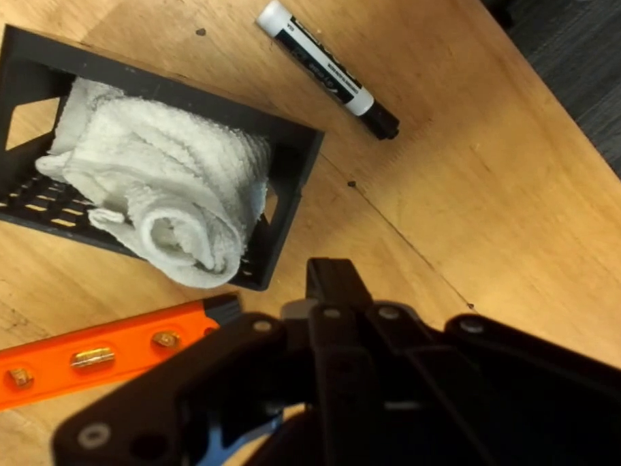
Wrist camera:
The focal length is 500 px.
- Please report the distance between the lens and the black-and-white marker. Use mm.
- 317 millimeters
- The white towel width? Use mm.
- 62 millimeters
- How far is the black holder @ (184, 98) away from the white towel @ (171, 159)? Use mm.
- 26 millimeters
- Need the closer of the orange level and the white towel to the camera.
- the white towel
